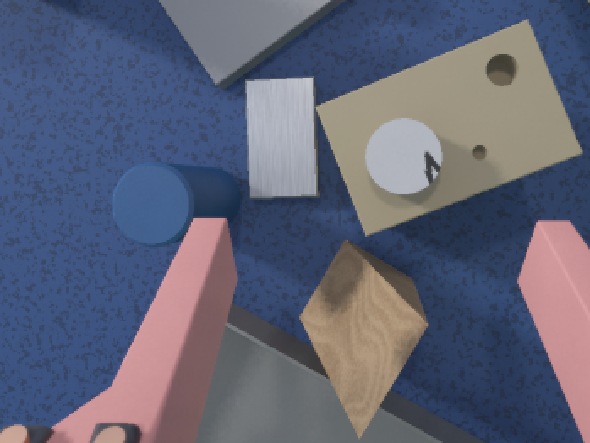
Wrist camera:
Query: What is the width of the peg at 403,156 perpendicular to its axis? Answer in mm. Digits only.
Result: 22
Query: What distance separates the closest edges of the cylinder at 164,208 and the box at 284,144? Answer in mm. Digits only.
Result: 6
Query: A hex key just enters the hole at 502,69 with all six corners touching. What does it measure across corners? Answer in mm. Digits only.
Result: 10
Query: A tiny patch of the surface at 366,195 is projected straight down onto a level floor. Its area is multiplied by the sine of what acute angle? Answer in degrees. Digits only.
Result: 90
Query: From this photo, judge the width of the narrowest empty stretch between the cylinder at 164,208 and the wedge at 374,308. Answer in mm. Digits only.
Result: 50
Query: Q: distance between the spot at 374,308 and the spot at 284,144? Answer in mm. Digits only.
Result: 84
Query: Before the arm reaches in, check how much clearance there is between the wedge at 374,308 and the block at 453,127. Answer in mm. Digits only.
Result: 14
